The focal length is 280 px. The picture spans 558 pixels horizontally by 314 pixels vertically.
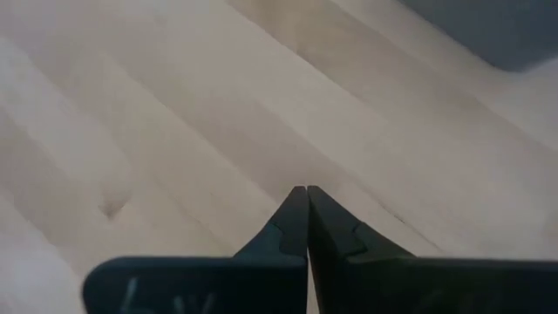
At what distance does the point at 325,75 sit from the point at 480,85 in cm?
10.5

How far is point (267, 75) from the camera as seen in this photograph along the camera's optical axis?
0.694 ft

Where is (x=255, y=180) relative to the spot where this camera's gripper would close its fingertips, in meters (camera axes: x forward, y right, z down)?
(0.093, -0.027, -0.001)

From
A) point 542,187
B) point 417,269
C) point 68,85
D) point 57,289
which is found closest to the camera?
point 417,269

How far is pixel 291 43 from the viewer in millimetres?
212

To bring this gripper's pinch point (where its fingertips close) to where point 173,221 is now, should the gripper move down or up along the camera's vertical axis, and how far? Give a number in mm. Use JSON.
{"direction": "down", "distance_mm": 30}

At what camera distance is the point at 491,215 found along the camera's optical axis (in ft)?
0.58

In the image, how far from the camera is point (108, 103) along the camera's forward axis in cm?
22.7

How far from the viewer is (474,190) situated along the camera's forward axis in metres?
0.18

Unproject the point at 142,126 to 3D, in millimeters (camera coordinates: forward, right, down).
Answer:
(220, -106, -23)

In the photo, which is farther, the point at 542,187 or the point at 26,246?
the point at 26,246

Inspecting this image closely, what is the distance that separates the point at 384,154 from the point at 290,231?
0.464ft

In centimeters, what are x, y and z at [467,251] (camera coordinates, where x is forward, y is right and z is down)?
(17.8, 12.0, 6.1)

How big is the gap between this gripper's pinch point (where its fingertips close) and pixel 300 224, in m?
0.03

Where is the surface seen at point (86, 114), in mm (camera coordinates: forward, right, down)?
(229, -157, -34)

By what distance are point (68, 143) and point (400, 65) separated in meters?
0.26

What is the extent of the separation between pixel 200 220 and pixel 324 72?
140 mm

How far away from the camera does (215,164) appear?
208 millimetres

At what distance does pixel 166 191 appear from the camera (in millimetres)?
211

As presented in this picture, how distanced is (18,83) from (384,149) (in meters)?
0.31

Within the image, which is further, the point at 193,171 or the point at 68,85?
the point at 68,85

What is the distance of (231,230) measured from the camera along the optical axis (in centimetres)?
20.0

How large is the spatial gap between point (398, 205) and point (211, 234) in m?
0.13

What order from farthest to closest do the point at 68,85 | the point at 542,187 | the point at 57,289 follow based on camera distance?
1. the point at 68,85
2. the point at 57,289
3. the point at 542,187

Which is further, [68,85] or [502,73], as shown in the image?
[68,85]

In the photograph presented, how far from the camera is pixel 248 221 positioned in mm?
199

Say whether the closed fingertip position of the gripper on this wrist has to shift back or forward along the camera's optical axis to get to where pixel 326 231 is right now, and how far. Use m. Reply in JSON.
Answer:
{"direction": "back", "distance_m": 0.035}
